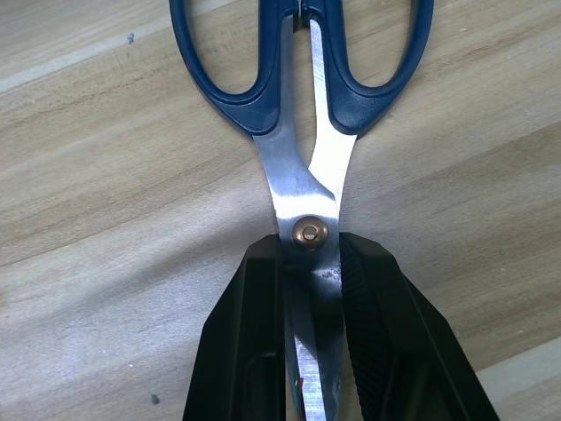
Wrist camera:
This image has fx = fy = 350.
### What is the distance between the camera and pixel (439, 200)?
104mm.

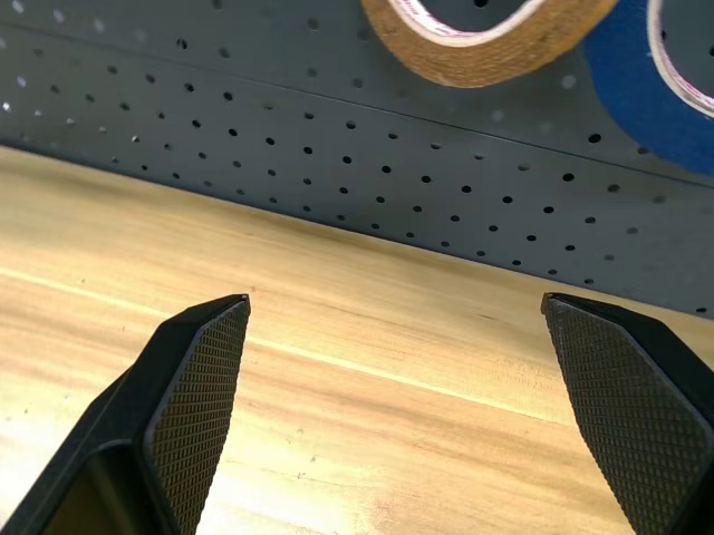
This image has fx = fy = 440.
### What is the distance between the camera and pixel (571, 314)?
93mm.

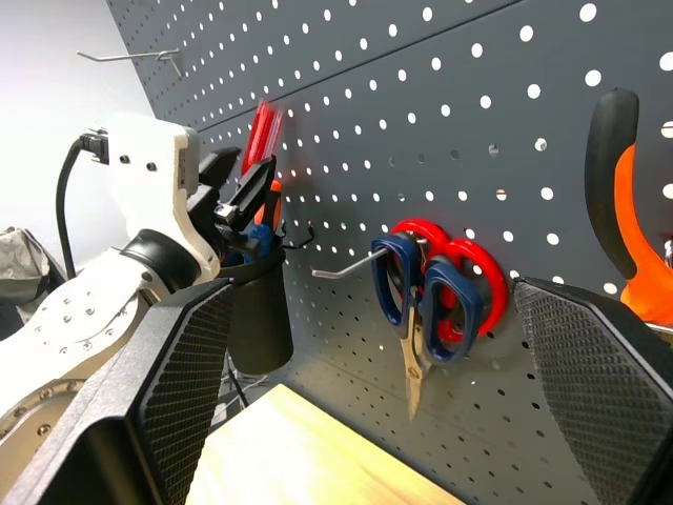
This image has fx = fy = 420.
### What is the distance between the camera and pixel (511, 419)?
286mm.

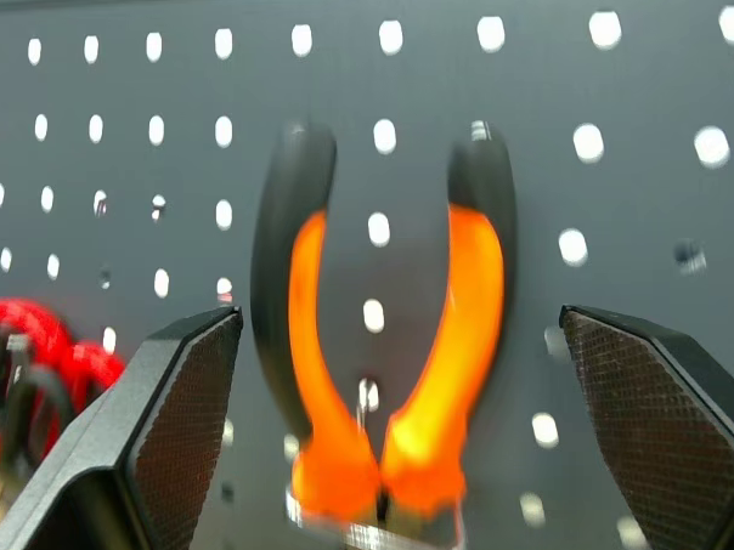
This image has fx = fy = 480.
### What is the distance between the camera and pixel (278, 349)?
91mm.

